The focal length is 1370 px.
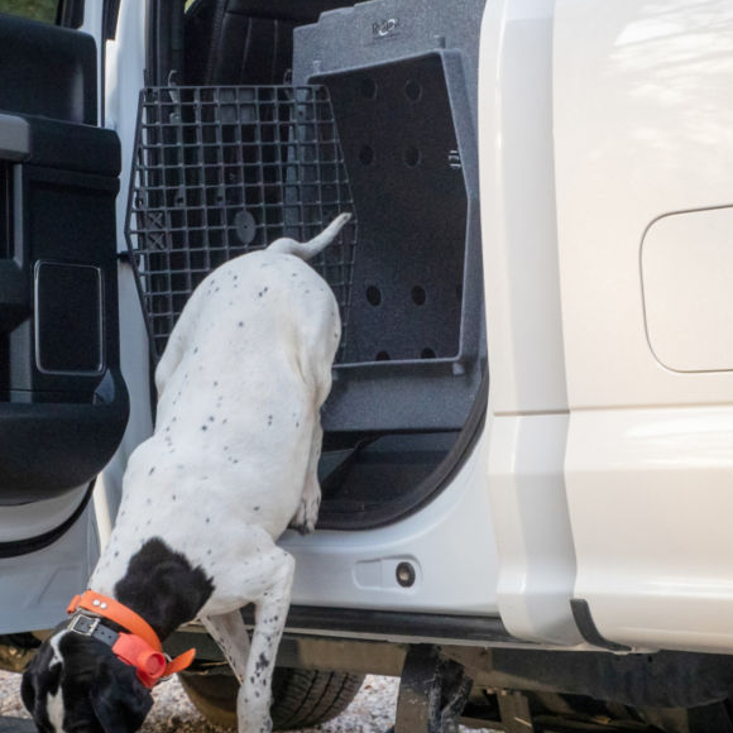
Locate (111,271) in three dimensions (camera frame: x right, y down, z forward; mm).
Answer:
(-587, -220, 3134)

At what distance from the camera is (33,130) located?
9.55ft

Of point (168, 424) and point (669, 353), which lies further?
point (168, 424)

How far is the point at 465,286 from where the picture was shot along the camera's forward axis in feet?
9.72

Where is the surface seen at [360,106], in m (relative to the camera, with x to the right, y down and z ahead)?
(-0.01, -0.65, 3.39)

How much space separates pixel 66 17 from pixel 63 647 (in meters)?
1.58

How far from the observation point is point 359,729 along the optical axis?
15.0ft

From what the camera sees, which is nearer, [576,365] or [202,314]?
[576,365]

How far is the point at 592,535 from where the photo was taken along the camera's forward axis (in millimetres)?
2201

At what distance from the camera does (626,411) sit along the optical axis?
216 cm

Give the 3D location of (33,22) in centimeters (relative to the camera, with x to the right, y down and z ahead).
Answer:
(-77, -79, 310)

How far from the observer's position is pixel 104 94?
10.5 ft

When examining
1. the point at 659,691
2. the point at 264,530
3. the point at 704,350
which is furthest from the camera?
the point at 264,530

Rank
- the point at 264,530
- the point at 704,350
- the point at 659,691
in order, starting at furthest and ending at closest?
1. the point at 264,530
2. the point at 659,691
3. the point at 704,350

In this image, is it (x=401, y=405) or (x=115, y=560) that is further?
(x=401, y=405)

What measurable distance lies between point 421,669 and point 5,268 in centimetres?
120

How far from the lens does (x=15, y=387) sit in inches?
114

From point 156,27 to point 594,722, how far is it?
6.12 ft

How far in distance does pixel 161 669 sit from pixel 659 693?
0.95 meters

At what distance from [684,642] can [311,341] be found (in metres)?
1.23

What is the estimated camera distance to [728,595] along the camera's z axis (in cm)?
207

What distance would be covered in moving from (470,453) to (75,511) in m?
1.07

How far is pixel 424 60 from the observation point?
3135 millimetres
